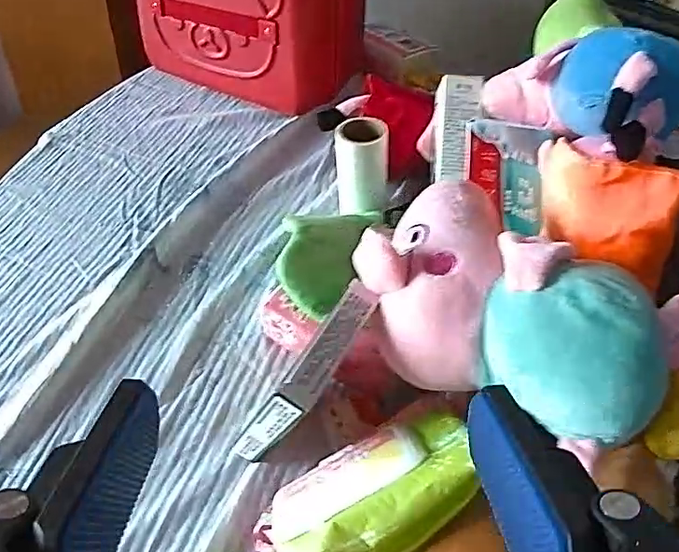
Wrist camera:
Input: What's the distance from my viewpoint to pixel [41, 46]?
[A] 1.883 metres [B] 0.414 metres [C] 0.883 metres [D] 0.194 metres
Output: C
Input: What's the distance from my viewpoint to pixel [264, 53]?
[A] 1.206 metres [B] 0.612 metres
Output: B
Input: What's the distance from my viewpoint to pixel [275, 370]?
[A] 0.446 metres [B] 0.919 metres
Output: A
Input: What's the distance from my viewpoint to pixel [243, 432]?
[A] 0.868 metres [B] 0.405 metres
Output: B
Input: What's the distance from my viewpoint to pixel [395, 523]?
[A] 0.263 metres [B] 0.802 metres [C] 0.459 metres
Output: A
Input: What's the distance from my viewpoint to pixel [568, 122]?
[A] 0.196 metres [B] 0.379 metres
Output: B
